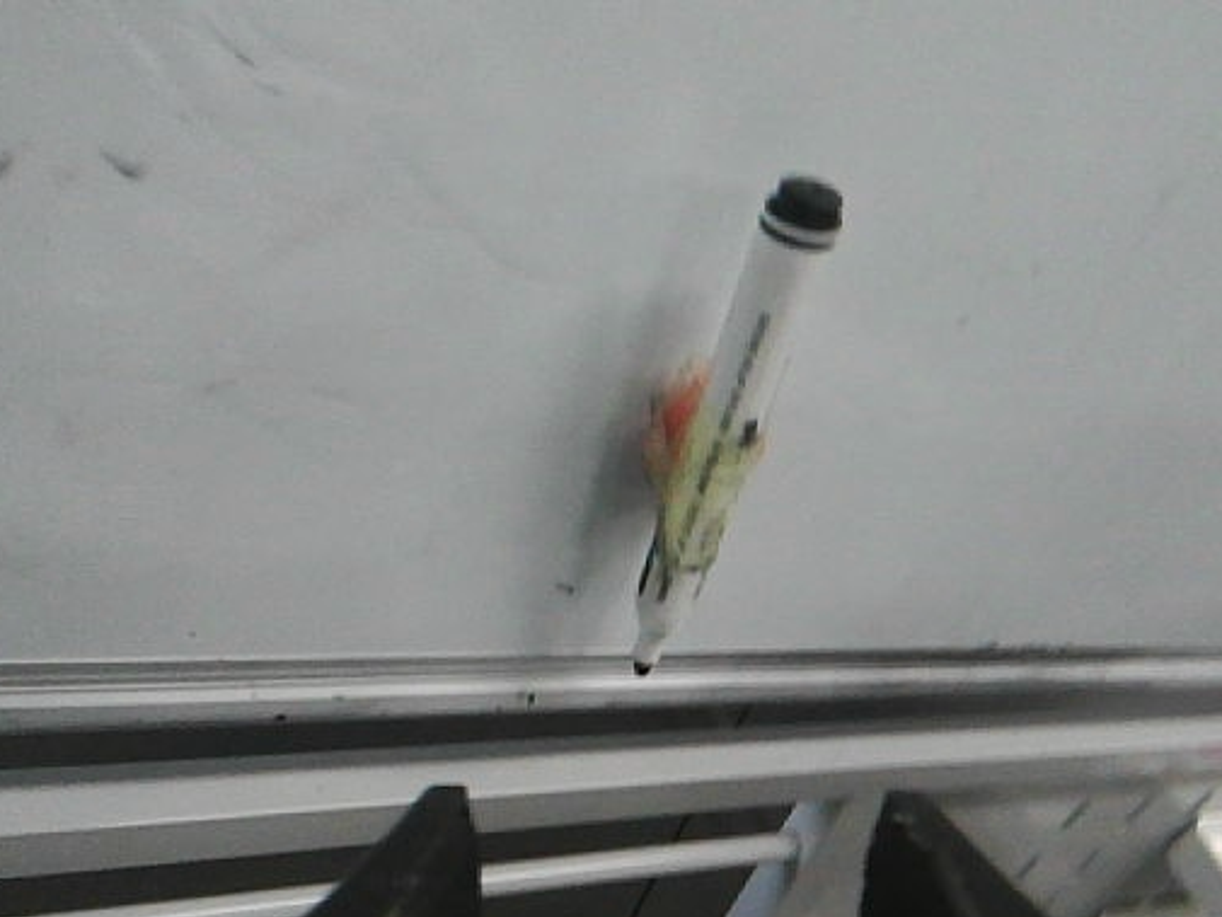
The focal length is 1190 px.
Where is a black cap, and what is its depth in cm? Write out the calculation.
Pixel: (807, 204)
Edges: (768, 203), (840, 203)
Size in pixels = 840 - 768 = 72 px
Actual size: about 1.4 cm
Depth = focal length * actual size / size in pixels = 1190 * 1.4 / 72 = 23.1 cm
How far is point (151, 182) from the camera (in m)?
0.206
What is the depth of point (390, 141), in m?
0.214
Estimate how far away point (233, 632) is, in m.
0.279
